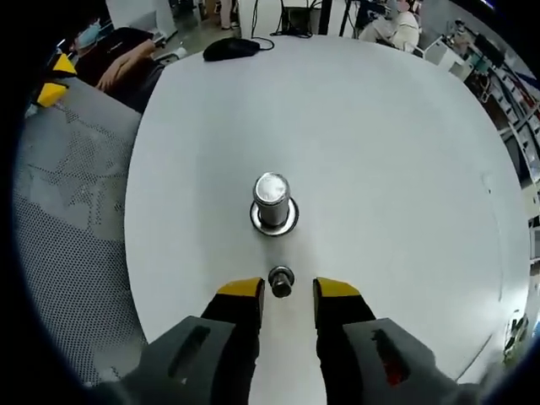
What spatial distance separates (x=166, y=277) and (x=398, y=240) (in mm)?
225

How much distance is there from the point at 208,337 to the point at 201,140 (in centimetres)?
18.8

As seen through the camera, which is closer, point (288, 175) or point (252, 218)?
point (252, 218)

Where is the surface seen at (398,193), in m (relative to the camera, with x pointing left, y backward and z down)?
(-0.123, -0.159, -0.009)

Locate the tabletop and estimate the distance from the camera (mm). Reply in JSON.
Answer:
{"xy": [380, 126], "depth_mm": 188}

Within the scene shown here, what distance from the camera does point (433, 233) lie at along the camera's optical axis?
14.5 cm

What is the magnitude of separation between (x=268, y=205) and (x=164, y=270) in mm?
132

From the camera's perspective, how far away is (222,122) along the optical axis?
18.7 cm

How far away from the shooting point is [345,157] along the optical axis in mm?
171

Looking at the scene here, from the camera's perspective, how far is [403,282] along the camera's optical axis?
131 millimetres

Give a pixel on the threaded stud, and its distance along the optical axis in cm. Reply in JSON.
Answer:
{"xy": [272, 201], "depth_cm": 8.6}

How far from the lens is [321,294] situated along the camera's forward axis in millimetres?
84

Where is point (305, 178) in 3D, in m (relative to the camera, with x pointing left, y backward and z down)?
(-0.022, -0.163, -0.022)

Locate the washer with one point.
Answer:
(281, 280)

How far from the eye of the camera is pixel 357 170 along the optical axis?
16.7 cm

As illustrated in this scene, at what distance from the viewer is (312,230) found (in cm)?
14.8

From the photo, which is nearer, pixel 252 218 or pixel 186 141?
pixel 252 218

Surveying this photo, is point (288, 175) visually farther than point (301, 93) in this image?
No

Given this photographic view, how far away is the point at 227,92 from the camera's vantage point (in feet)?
0.677

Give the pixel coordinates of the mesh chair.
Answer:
[68, 218]

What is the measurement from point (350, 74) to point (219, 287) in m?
0.342
